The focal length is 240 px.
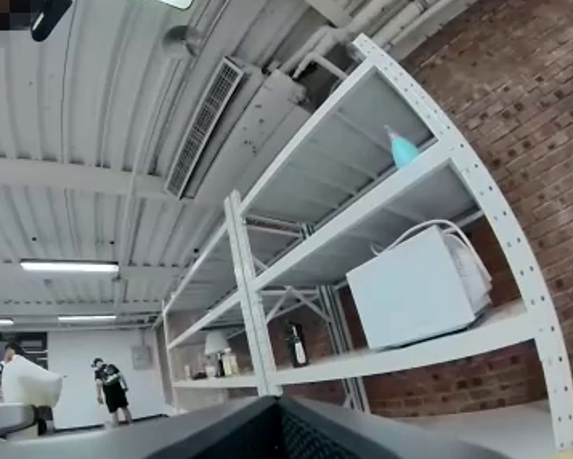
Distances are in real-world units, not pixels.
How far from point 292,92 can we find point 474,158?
129.8 cm

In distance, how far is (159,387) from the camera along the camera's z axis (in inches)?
190.85

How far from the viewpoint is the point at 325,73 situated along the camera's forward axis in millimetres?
1571

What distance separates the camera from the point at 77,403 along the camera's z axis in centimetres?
338.6

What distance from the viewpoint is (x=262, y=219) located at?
1.408m

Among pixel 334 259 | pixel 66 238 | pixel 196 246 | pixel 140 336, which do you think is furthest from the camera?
pixel 140 336

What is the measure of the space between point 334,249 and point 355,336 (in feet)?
2.287

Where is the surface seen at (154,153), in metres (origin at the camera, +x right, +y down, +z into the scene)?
(-1.111, -0.687, 1.929)

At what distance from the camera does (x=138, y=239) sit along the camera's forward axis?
289.6cm

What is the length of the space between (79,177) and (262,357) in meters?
2.061

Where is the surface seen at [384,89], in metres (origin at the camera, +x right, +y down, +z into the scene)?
(0.348, -0.520, 0.815)

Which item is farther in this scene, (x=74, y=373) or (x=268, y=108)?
(x=74, y=373)

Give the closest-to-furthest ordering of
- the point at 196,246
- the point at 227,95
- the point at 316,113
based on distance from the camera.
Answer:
the point at 316,113 < the point at 227,95 < the point at 196,246

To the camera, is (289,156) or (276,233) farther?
(276,233)

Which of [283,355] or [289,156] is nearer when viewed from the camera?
[289,156]

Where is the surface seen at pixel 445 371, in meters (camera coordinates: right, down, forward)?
(0.797, 0.663, 0.923)

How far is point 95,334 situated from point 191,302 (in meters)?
4.486

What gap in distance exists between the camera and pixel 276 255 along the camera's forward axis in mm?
1873

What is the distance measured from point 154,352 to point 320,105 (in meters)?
6.545

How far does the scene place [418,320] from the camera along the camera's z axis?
531 mm

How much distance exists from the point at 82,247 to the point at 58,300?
7.891ft

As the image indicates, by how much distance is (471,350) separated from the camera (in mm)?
408

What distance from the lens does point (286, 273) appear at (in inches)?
40.47
